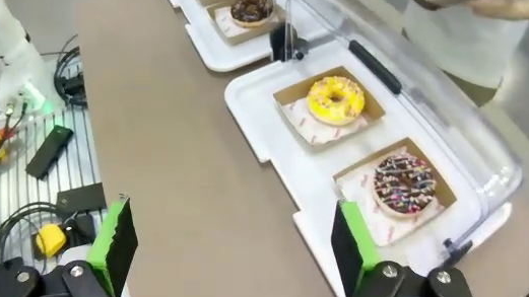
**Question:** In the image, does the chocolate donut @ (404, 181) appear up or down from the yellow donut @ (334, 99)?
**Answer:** Down

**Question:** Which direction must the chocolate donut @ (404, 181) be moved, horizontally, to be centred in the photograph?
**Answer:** Left

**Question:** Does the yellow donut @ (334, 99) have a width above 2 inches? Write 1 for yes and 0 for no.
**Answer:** 1

